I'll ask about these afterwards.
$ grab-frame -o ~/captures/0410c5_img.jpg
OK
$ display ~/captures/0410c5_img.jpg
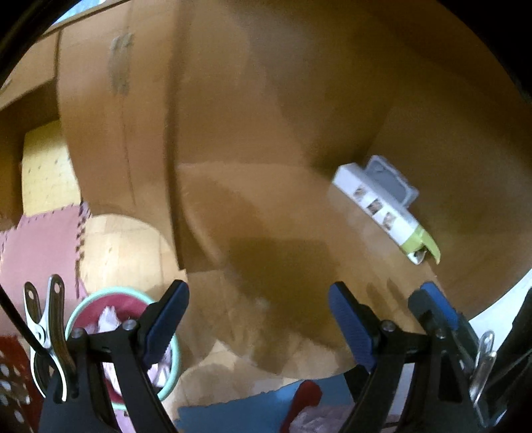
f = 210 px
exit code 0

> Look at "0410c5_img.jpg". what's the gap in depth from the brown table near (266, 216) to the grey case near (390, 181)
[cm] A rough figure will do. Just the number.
7
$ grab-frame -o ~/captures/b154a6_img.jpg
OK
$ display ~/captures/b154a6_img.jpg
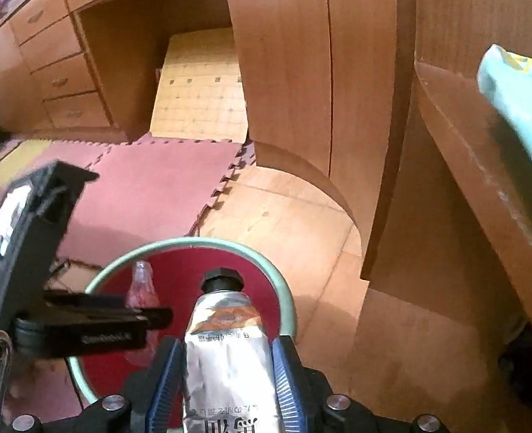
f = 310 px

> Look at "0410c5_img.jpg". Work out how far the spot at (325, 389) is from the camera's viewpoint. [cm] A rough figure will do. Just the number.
47
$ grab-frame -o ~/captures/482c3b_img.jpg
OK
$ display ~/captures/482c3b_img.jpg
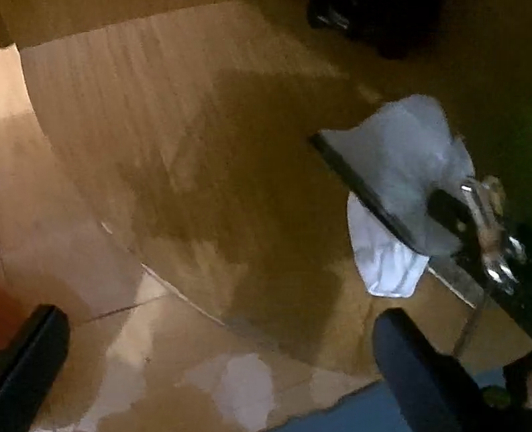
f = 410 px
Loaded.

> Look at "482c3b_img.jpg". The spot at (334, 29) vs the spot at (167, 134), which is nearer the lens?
spot at (167, 134)
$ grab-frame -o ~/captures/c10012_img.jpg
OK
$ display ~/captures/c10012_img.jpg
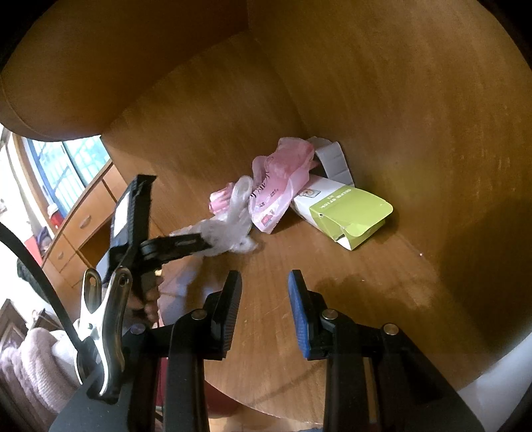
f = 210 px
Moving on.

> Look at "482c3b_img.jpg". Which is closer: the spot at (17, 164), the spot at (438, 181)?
spot at (438, 181)
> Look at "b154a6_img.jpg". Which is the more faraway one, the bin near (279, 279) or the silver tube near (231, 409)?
bin
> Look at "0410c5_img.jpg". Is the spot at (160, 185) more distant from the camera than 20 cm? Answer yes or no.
yes
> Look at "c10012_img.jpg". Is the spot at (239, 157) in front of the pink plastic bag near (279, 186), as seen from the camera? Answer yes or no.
no
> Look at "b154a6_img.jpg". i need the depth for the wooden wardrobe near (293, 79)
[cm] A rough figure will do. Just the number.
62
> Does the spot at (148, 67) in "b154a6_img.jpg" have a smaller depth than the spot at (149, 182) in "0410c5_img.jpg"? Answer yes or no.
no
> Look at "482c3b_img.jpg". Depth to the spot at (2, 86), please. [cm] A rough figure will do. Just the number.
37
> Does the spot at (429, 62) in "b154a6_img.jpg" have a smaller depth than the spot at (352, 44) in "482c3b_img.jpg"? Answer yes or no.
yes
